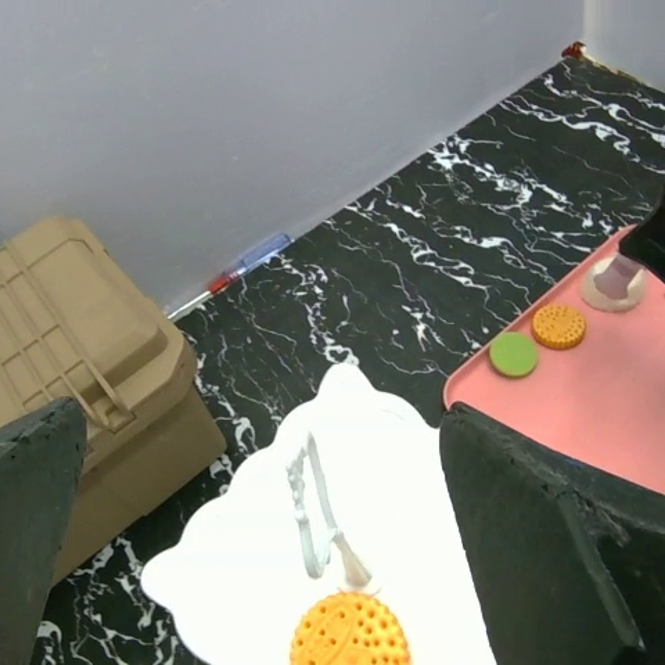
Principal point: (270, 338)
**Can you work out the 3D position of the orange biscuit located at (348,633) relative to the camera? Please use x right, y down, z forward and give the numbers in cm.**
(3.1, 11.8, 23.8)

